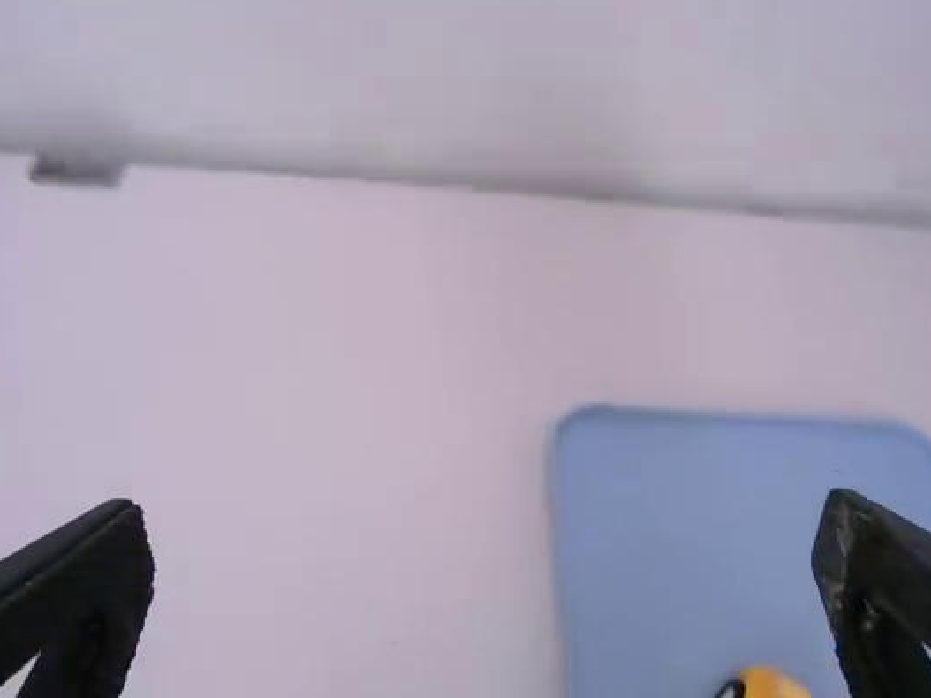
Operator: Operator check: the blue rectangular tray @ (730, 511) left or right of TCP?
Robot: right
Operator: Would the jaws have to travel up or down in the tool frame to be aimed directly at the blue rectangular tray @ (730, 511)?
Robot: down
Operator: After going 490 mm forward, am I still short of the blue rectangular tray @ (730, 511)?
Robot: no
